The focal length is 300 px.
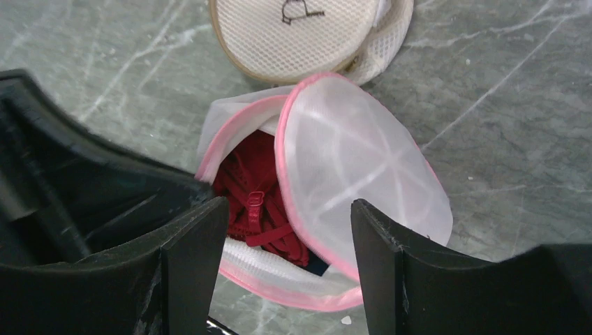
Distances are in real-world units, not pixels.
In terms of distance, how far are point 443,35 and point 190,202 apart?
0.877 ft

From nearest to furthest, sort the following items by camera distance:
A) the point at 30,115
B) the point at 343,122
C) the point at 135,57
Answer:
1. the point at 30,115
2. the point at 343,122
3. the point at 135,57

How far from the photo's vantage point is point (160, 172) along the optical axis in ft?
0.583

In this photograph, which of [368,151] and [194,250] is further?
[368,151]

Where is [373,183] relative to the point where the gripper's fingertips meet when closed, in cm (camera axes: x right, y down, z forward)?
(5.5, -0.7, 5.6)

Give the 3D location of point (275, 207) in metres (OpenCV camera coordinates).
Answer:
(-0.018, 0.028, 0.206)

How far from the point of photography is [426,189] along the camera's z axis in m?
0.225

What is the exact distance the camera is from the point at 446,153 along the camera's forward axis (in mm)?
283

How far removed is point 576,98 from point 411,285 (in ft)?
0.998

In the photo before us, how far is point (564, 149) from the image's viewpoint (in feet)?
0.871

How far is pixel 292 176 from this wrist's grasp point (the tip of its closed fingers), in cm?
3.7

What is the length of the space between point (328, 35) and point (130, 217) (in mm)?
210

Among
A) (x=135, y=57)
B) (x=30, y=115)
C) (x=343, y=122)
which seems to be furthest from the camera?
(x=135, y=57)

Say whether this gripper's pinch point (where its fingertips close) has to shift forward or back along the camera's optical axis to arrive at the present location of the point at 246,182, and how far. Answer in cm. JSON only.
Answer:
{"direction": "forward", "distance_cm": 6.8}

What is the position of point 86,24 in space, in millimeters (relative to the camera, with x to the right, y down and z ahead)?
(-252, -166, 350)

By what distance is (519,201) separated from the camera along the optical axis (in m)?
0.272

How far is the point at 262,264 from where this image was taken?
0.207 m

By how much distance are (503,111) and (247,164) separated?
0.235m

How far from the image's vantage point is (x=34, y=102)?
12.8 cm

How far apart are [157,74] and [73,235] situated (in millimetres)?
239

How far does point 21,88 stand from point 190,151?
20.5 centimetres

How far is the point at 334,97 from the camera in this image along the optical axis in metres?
0.213

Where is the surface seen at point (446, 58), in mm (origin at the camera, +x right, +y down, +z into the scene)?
(136, -101, 282)

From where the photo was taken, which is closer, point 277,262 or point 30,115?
point 30,115

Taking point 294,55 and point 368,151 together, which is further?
point 294,55

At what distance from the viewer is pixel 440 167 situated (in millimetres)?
283

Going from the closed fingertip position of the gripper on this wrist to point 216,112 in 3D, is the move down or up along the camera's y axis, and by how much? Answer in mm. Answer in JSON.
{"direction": "up", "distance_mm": 58}
